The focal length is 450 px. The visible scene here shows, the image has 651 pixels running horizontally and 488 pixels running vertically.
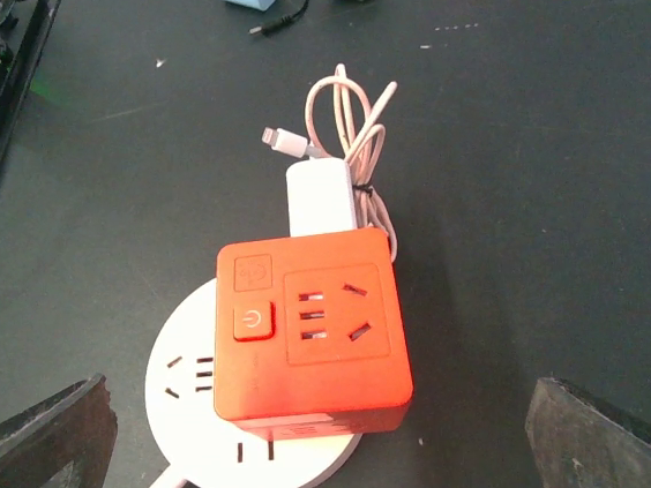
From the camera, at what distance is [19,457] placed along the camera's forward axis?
0.065 meters

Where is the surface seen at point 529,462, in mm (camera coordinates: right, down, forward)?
(87, 93, 193)

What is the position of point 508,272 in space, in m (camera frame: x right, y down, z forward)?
(0.093, 0.015, 0.234)

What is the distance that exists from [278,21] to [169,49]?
3.55 inches

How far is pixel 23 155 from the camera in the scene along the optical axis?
1.038 ft

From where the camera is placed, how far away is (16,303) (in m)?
0.258

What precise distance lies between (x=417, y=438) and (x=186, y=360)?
0.109 meters

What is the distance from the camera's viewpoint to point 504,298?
0.748ft

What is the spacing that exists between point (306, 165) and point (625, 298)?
16.7cm

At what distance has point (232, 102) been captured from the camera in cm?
31.7

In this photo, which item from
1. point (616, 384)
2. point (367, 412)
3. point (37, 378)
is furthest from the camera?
point (37, 378)

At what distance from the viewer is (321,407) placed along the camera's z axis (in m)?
0.130

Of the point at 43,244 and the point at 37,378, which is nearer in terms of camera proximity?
the point at 37,378

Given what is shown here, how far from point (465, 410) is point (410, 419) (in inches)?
0.99

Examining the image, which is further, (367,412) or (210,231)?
(210,231)

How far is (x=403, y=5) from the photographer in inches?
13.59

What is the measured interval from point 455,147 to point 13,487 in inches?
10.37

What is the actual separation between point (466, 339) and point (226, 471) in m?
0.124

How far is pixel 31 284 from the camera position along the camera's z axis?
10.38 inches

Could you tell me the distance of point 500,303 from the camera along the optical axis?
227mm

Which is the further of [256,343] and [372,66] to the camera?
[372,66]

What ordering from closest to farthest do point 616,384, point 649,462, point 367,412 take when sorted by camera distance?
point 649,462, point 367,412, point 616,384

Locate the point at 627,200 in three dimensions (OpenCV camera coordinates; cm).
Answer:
(16.2, -2.3, 24.6)
